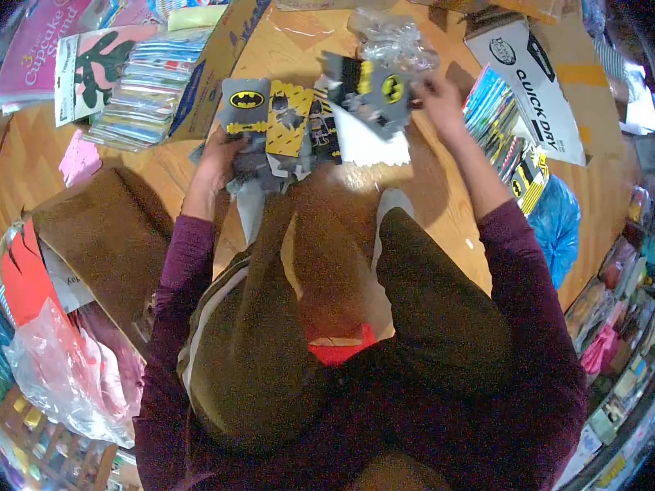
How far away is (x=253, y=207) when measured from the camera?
0.509 metres

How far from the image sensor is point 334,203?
55.2 cm

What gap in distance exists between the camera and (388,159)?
0.515 metres

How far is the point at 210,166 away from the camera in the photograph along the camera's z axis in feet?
1.112

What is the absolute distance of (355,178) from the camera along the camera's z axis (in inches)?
20.75

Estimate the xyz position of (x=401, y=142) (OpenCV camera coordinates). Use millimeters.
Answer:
(163, -226, 504)

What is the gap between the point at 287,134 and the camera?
0.422 meters

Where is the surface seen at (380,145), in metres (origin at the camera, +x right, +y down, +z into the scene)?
(0.113, -0.212, 0.498)

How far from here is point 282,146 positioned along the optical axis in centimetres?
42.4

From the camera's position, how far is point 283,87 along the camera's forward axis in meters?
0.384

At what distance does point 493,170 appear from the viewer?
0.932 feet
